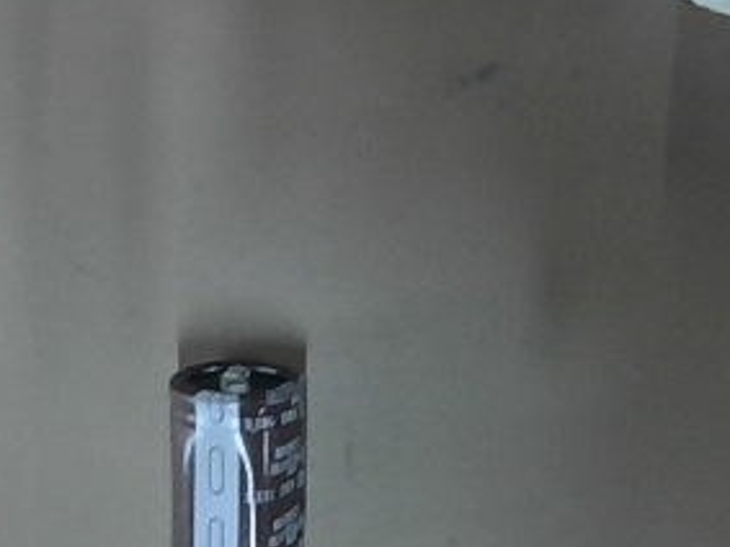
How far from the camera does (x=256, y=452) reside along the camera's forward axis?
0.251m

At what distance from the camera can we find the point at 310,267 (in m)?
0.273

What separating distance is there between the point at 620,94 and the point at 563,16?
21 mm

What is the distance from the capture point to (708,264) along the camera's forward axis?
273 mm

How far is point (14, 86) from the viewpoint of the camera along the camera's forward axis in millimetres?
265

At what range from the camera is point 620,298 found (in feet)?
0.899

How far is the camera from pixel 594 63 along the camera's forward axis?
0.264 metres

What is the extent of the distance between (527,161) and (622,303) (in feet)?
0.126

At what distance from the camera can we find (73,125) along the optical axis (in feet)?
0.874

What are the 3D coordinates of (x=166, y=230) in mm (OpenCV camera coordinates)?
(-46, -10, 271)

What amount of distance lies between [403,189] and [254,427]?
63mm

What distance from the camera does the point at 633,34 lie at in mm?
262

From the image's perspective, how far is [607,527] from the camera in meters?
0.284

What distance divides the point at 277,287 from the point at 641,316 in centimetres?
8.1

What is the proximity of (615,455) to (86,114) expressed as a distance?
14.3 centimetres

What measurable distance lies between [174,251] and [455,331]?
2.63 inches

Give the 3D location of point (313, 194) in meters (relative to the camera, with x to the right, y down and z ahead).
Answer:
(-0.012, -0.018, 0.270)

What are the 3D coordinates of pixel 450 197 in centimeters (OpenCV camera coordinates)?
(1.9, -1.7, 27.0)
